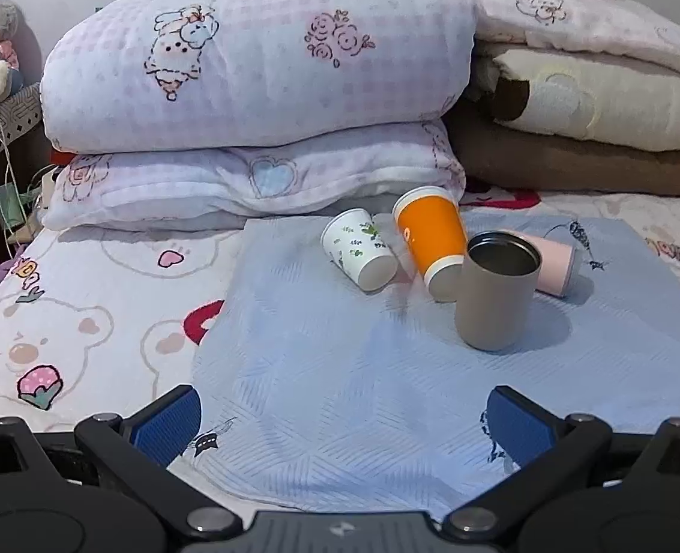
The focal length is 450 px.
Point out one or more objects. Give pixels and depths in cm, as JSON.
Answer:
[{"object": "pink cup", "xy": [553, 266], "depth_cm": 47.6}, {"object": "light blue cloth", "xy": [334, 395], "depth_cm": 41.0}, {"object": "orange paper cup", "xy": [433, 242], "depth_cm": 50.1}]

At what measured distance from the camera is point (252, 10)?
20.09 inches

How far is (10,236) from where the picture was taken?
1.049 m

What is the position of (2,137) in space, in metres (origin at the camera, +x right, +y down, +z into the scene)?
(-0.940, -0.391, 0.940)

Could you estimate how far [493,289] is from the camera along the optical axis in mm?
393

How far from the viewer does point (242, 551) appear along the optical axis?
5.3cm

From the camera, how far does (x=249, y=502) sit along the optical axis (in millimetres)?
328

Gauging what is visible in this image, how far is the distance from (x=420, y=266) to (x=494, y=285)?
0.427 ft

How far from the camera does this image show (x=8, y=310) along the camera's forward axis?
511 millimetres

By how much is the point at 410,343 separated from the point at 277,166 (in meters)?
0.323

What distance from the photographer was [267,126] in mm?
574

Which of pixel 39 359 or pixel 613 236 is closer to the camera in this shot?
pixel 39 359

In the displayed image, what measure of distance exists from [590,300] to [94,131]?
694 millimetres

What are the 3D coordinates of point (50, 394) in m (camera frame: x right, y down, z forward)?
(-0.321, 0.130, 0.409)

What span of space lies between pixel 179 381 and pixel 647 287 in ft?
1.973

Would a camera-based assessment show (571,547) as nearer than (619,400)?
Yes

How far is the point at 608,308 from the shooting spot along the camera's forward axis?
481 millimetres

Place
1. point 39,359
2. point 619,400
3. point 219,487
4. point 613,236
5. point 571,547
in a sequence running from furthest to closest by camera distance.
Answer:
point 613,236 → point 39,359 → point 619,400 → point 219,487 → point 571,547
